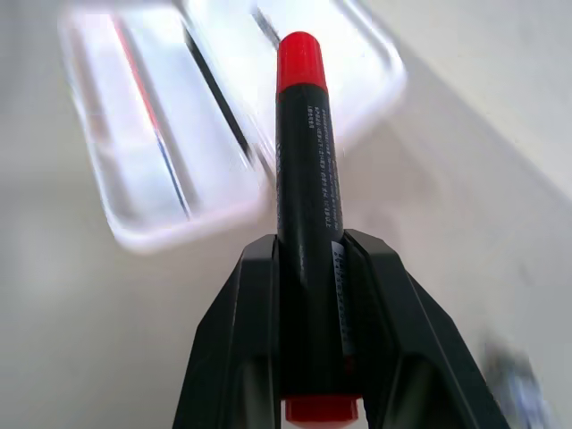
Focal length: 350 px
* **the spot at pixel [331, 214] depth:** 9 cm
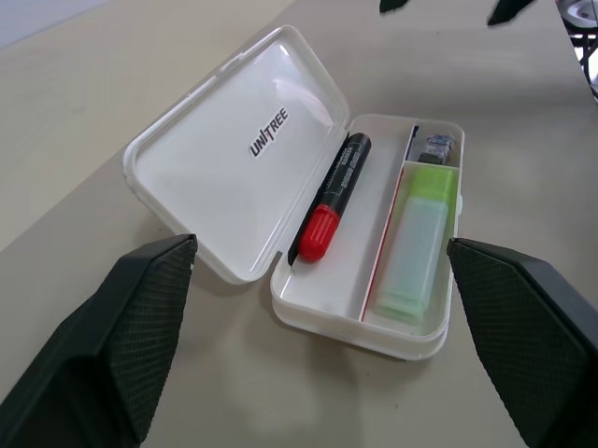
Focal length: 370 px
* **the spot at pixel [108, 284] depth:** 7 cm
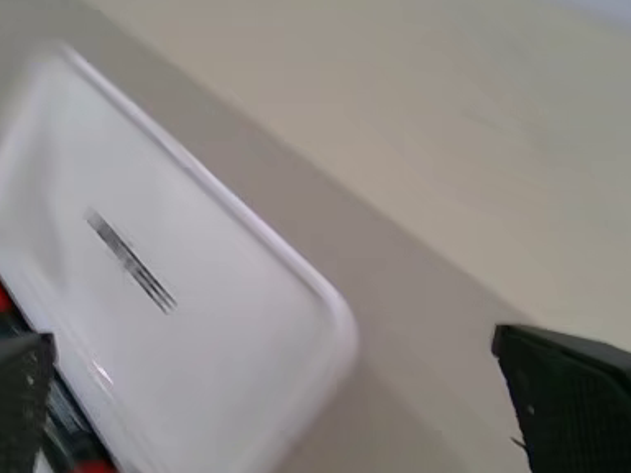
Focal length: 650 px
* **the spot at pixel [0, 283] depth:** 27 cm
